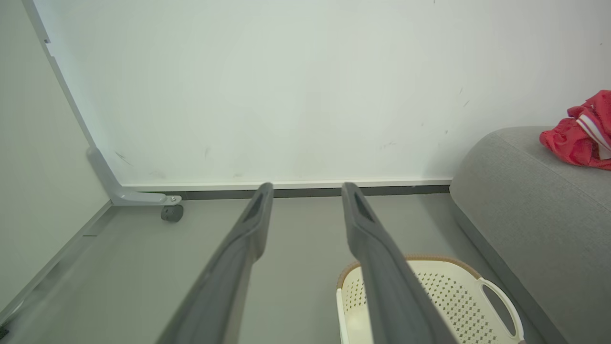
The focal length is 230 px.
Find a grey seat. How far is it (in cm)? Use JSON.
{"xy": [533, 199], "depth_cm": 46.4}
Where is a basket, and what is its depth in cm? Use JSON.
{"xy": [452, 283], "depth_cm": 49.7}
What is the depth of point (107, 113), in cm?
62.8
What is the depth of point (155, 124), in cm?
66.0
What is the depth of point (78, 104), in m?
0.598
